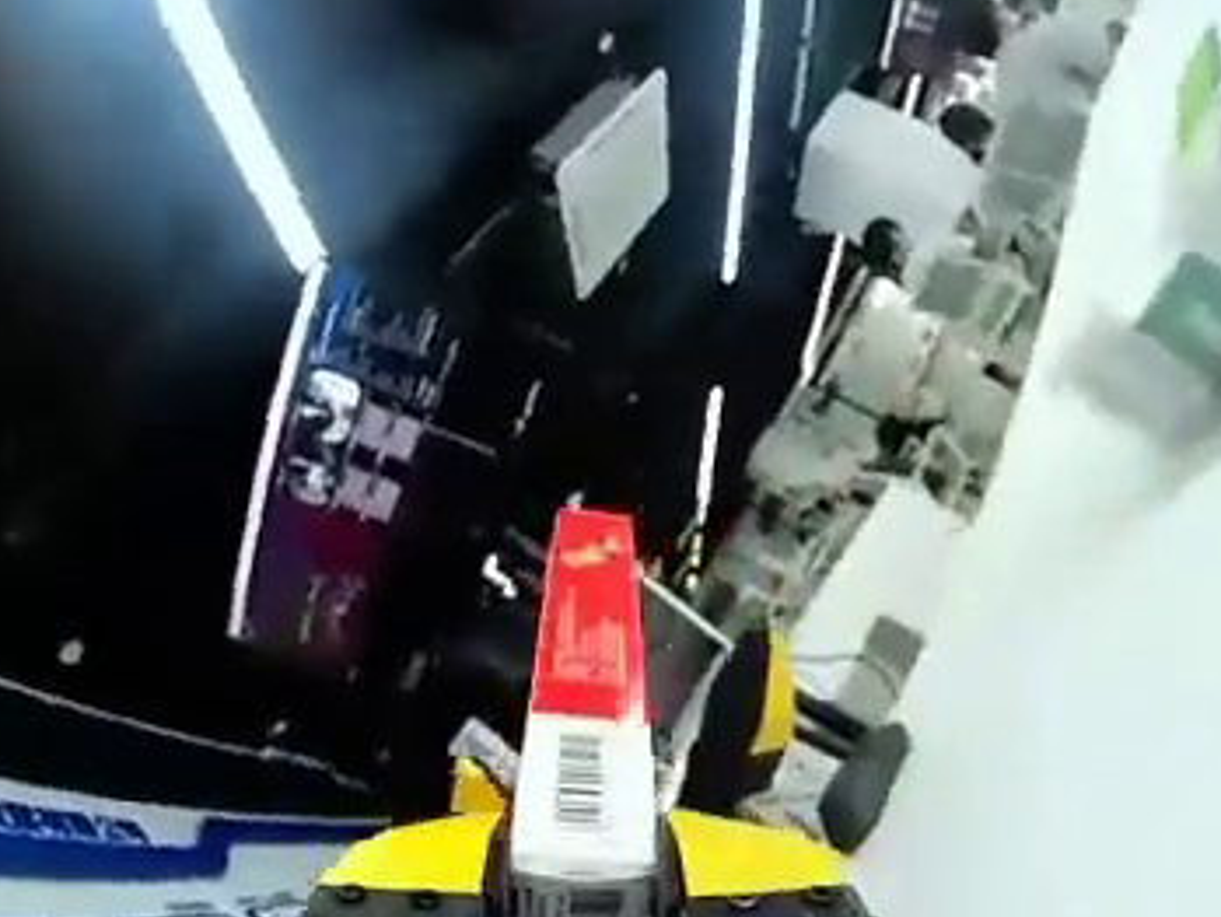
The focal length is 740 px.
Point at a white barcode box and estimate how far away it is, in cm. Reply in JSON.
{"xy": [586, 810], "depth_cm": 10.7}
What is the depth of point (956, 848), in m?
0.286
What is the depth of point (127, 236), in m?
1.818
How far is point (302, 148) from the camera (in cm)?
221.7
